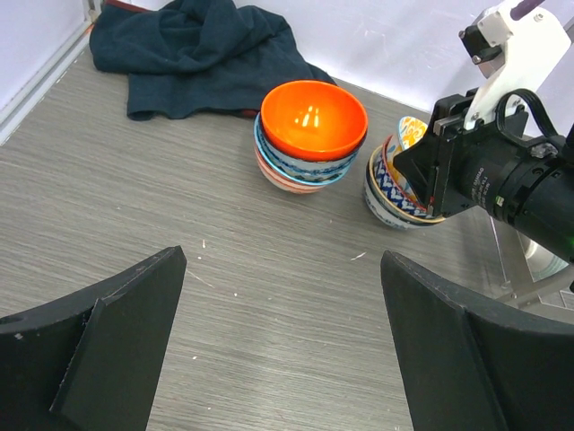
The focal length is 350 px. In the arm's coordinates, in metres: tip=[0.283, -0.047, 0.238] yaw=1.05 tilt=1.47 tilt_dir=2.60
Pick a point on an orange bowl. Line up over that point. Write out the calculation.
Orange bowl: at (314, 120)
Going straight down, the gripper lands at: (220, 361)
Gap right in the image ~ 0.066 m
Gap up in the image ~ 0.239 m
Image right, in the arm's axes = (cos(yaw), sin(yaw)) = (cos(1.05), sin(1.05)) = (0.498, 0.867)
Image up, in the arm's axes = (-sin(yaw), cos(yaw)) = (-0.867, 0.498)
Move = gap right * image right + gap up * image up = 0.066 * (0.498, 0.867) + 0.239 * (-0.867, 0.498) = (-0.174, 0.176) m
Goal = tip + move = (0.283, -0.047) + (-0.174, 0.176) = (0.109, 0.129) m
Length of the move = sqrt((-0.174)**2 + 0.176**2) = 0.247 m
Lined up to begin with (within 0.02 m)? 0.247 >= 0.02, so no
